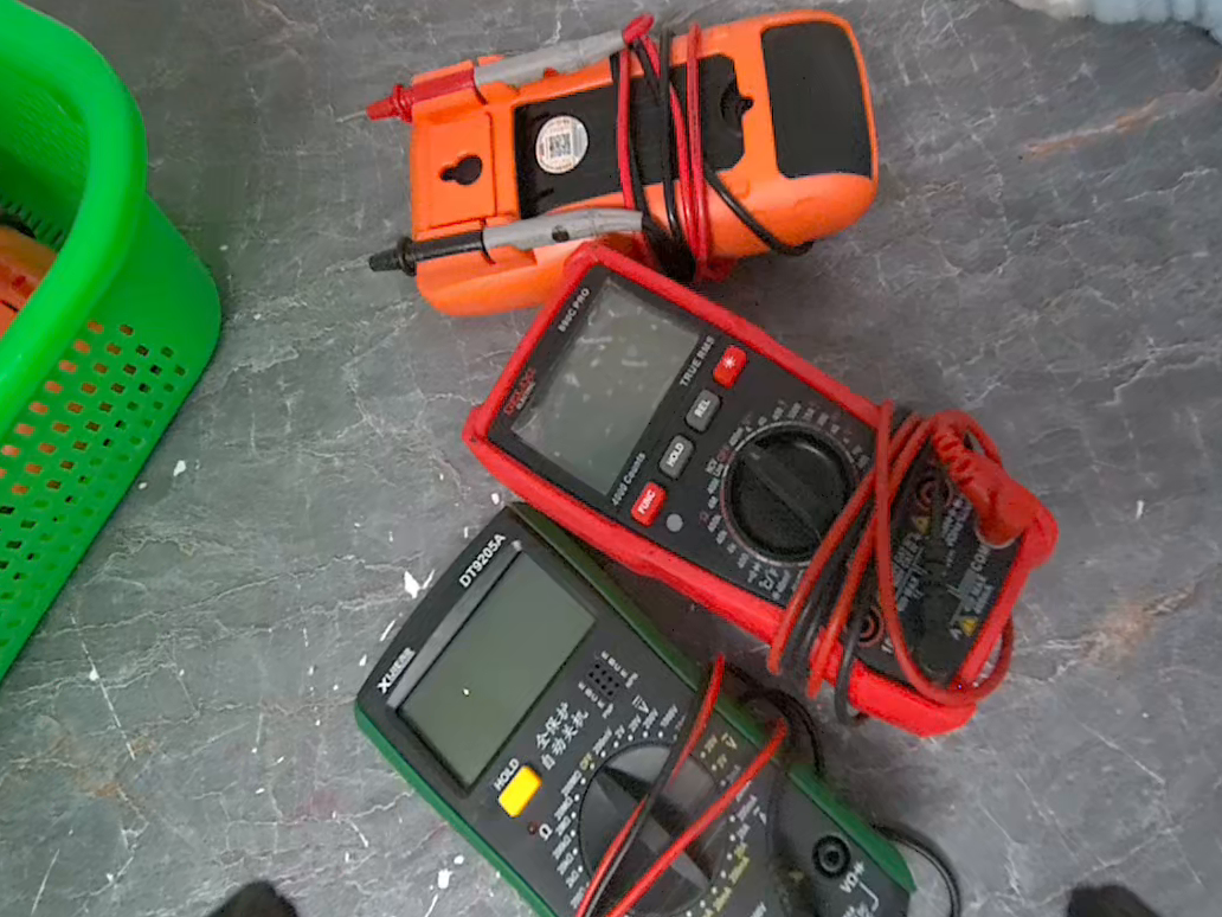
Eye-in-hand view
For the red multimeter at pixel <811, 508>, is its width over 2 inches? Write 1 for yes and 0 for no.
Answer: 1
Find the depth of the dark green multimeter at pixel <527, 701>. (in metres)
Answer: In camera coordinates, the dark green multimeter at pixel <527, 701> has a depth of 0.248 metres.
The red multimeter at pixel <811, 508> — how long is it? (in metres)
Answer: Taking its longest dimension, the red multimeter at pixel <811, 508> measures about 0.166 metres.
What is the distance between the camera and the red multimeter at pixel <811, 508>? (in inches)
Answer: The red multimeter at pixel <811, 508> appears at a camera distance of 8.8 inches.
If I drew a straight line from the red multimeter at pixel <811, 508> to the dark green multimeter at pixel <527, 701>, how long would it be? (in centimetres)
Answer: The distance from the red multimeter at pixel <811, 508> to the dark green multimeter at pixel <527, 701> is 10.5 centimetres.
